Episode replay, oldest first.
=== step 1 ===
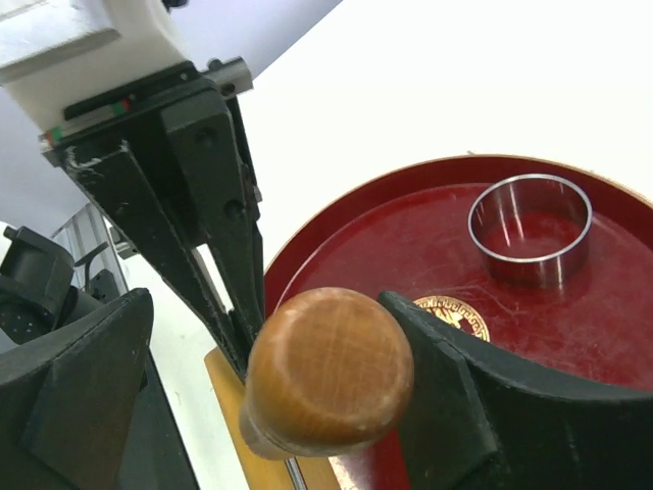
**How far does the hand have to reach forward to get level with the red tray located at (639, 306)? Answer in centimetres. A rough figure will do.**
5 cm

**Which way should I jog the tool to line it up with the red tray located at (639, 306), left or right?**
right

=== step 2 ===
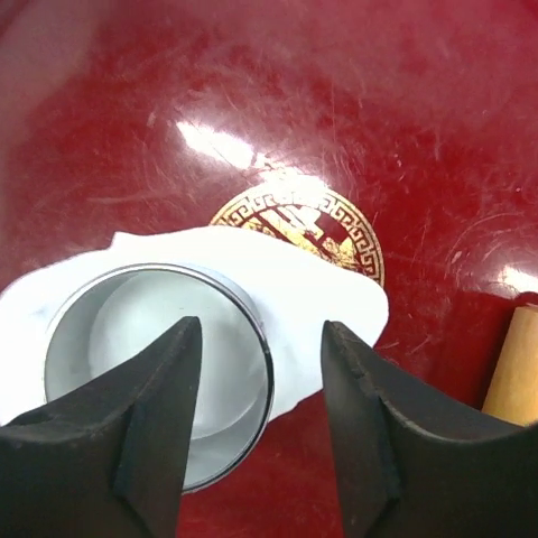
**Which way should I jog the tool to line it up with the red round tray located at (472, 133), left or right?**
right

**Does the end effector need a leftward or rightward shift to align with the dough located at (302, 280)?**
right

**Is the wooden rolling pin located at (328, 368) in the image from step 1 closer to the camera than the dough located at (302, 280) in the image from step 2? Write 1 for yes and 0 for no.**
1

